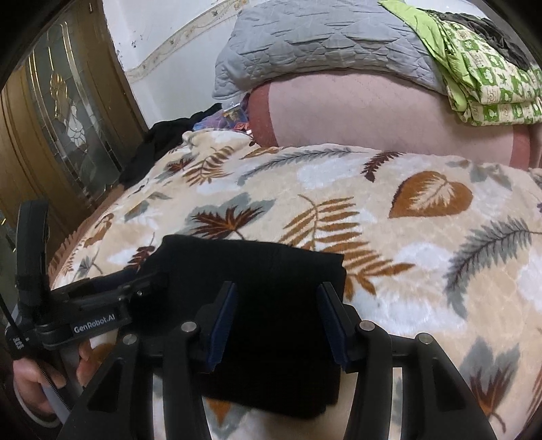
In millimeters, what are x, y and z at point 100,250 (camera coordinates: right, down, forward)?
(-334, 33, 291)

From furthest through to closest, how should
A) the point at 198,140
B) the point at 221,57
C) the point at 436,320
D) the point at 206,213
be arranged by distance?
the point at 198,140, the point at 221,57, the point at 206,213, the point at 436,320

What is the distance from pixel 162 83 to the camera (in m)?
0.794

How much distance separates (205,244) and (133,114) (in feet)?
4.012

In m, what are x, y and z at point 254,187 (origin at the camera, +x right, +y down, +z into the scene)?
(-0.036, -0.078, 0.348)

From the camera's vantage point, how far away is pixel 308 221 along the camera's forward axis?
267 millimetres

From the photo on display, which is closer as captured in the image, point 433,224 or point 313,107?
point 433,224

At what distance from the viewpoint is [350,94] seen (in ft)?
1.182

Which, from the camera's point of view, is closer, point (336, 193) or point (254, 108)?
point (336, 193)

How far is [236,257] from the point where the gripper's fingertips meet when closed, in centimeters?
6.7

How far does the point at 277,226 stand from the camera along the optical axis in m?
0.274

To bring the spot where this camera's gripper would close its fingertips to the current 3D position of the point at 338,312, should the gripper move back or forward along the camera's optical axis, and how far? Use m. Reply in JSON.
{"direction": "back", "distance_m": 0.041}

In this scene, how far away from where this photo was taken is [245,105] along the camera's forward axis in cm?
51.7

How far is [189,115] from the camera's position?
0.909m

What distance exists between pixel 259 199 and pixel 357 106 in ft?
0.990

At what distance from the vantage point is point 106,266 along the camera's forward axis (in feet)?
0.920

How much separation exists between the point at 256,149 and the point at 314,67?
10.34 inches

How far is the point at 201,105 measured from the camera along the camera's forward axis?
83.9 cm

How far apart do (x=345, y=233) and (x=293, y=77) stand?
423mm

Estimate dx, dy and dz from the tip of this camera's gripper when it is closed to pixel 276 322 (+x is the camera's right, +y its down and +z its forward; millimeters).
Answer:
(-1, 29, 15)

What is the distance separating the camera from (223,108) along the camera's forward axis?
0.537 metres

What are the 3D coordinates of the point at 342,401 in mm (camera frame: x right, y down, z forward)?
(50, 127, 115)

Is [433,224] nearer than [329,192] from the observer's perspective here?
Yes

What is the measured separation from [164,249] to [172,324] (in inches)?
3.86

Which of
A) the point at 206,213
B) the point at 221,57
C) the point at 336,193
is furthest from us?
the point at 221,57

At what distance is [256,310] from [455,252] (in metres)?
0.222

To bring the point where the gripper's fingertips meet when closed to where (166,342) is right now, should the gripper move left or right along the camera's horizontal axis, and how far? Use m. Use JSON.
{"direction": "left", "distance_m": 0.043}
